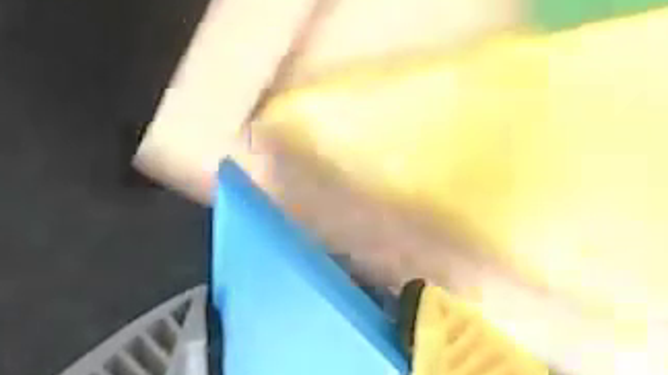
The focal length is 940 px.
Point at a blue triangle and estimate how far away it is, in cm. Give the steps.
Position in the image: (310, 353)
Opposite edges: (220, 335), (394, 338)
Size in the image = sqrt((394 - 220)**2 + (338 - 335)**2) = 174 px
Real size ~ 2.2 cm
Depth = focal length * real size / size in the image = 940 * 2.2 / 174 = 11.9 cm
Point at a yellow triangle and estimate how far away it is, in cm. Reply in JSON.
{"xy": [644, 161], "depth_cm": 12.2}
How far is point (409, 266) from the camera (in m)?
0.13
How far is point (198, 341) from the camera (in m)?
0.11
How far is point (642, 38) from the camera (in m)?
0.12
